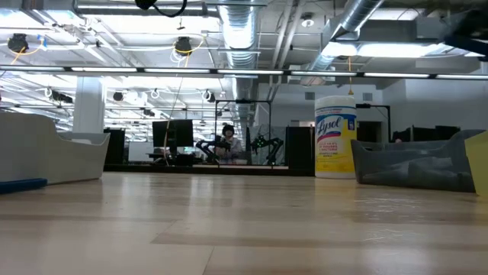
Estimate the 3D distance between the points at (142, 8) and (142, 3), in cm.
0.9
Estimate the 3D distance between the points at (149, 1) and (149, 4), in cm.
0.5
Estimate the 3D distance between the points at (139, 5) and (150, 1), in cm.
1.9
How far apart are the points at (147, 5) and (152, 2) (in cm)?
1.1
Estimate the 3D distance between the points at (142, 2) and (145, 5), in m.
0.007
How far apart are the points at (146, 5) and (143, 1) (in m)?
0.009
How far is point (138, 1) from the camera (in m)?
0.370
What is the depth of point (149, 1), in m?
0.386
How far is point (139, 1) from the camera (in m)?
0.369
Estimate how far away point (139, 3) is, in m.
0.372
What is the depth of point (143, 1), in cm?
37.1
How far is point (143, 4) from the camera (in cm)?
37.4
